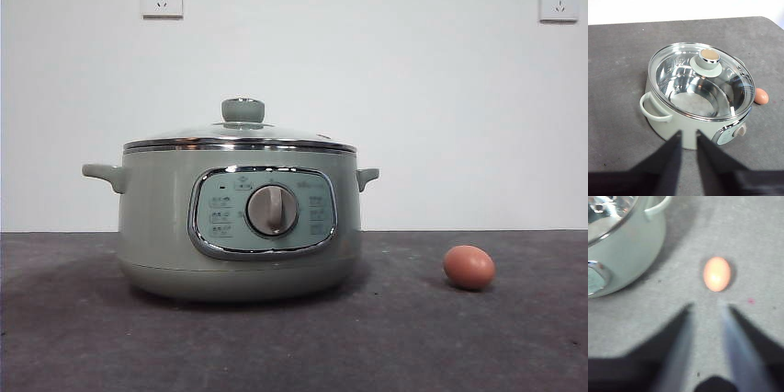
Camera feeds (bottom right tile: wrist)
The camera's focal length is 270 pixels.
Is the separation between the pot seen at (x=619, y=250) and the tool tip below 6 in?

No.

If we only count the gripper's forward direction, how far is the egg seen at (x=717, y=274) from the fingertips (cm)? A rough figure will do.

26 cm.

